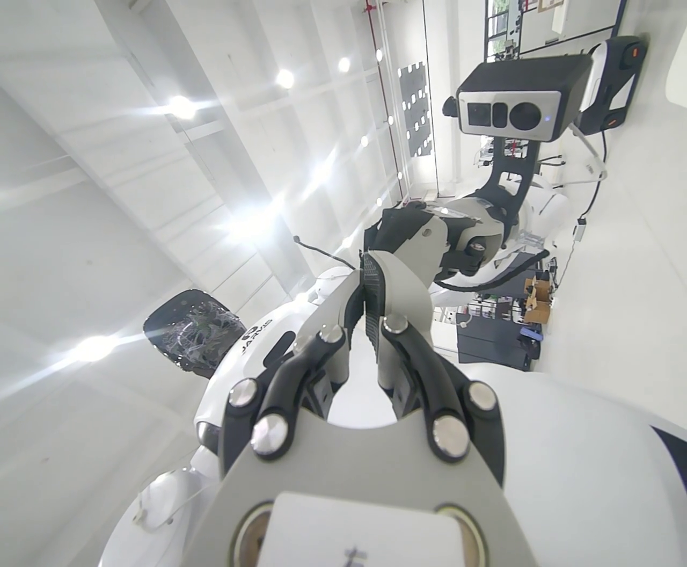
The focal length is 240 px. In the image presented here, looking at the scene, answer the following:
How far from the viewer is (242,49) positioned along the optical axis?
3.221m

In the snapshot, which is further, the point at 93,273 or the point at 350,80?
the point at 350,80

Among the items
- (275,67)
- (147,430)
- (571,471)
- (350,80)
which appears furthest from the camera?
(350,80)

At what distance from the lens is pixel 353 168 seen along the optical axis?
573.0 centimetres

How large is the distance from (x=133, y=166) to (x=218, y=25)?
2149 mm

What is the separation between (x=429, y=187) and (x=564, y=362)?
6204 millimetres

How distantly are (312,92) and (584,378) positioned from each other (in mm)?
5344

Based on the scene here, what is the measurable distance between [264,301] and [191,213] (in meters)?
1.671

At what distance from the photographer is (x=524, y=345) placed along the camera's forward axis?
335.2 centimetres

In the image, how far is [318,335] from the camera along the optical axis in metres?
0.093

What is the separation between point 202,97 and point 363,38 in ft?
14.389

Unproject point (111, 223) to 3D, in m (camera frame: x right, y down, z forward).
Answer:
(-2.494, -0.410, 2.368)

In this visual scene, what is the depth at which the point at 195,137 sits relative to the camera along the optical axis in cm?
288.0

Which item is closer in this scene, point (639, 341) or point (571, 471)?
point (571, 471)

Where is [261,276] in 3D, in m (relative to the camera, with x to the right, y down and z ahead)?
(-1.615, 0.183, 3.742)

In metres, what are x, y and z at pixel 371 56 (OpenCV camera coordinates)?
(0.163, -4.835, 5.535)

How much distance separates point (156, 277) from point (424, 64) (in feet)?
22.600

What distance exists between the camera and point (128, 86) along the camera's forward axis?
206.9 centimetres

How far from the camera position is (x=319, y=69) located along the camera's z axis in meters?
4.409

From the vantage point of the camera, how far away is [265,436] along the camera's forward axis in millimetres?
61

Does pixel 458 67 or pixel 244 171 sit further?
pixel 458 67

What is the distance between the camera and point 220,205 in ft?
9.841

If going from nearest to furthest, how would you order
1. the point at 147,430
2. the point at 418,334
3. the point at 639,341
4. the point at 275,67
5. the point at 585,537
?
the point at 418,334
the point at 585,537
the point at 639,341
the point at 147,430
the point at 275,67
